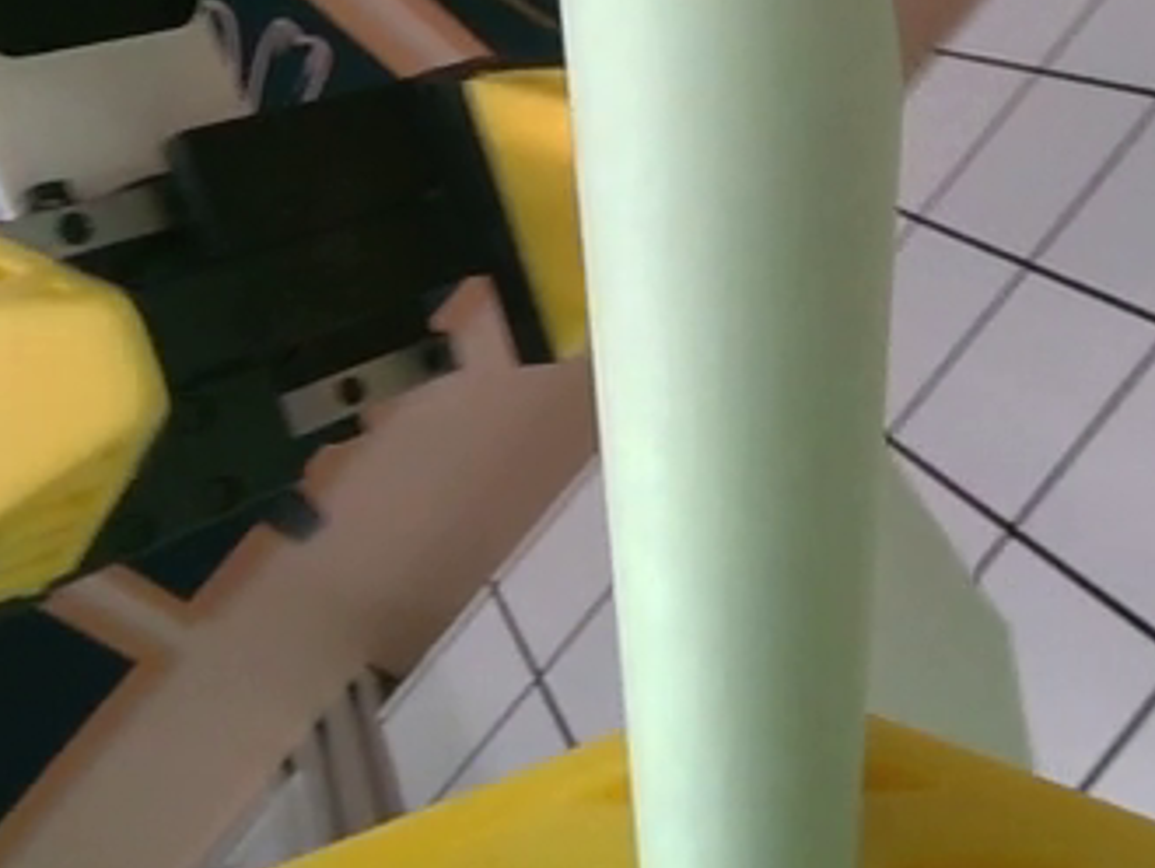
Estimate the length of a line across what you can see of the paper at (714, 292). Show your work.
Physical size ~ 1.3 cm
Endpoints: (591, 304), (887, 277)
Apparent size = sqrt((887 - 591)**2 + (304 - 277)**2) = 297 px
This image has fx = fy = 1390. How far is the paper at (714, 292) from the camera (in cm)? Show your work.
Distance = focal length * physical size / apparent size = 1390 * 1.3 / 297 = 6.1 cm
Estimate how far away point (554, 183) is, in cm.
25.7
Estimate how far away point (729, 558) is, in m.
0.054
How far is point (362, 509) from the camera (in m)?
0.803
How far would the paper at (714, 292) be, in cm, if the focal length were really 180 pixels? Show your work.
Distance = focal length * physical size / apparent size = 180 * 1.3 / 297 = 0.8 cm
